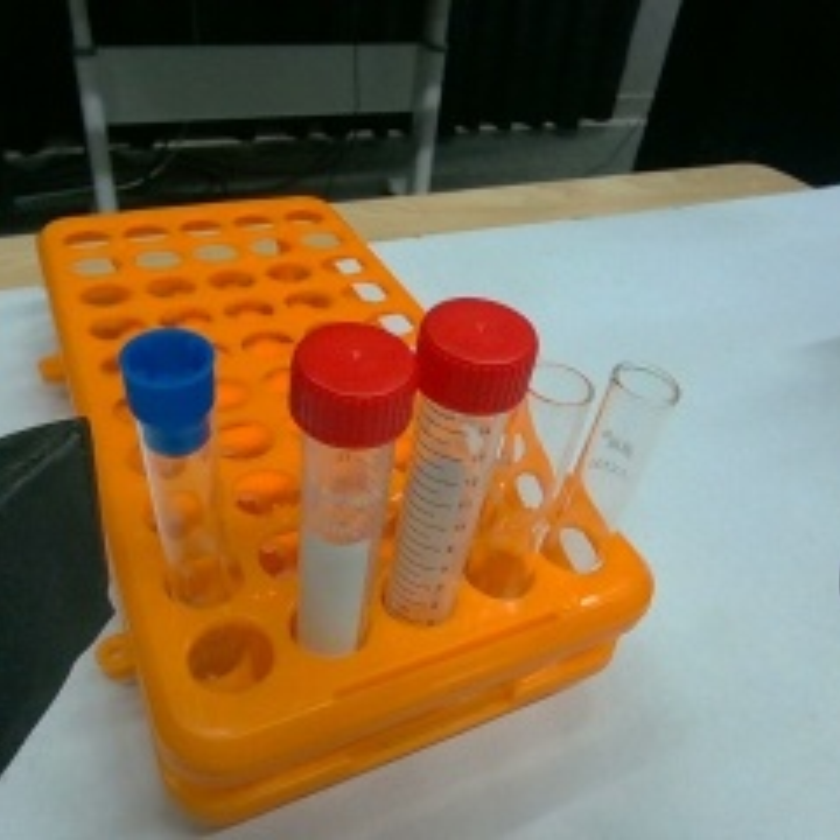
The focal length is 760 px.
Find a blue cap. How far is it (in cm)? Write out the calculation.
Location: (169, 358)
Opposite edges: (166, 330), (166, 453)
Span in the image = 453 - 330 = 123 px
True span ≈ 2.2 cm
Distance from the camera = focal length * true span / span in the image = 760 * 2.2 / 123 = 13.6 cm
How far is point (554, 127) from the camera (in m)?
2.497
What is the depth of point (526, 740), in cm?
20.6
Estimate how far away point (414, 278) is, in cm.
39.8
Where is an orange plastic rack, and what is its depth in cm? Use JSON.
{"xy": [274, 719], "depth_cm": 15.3}
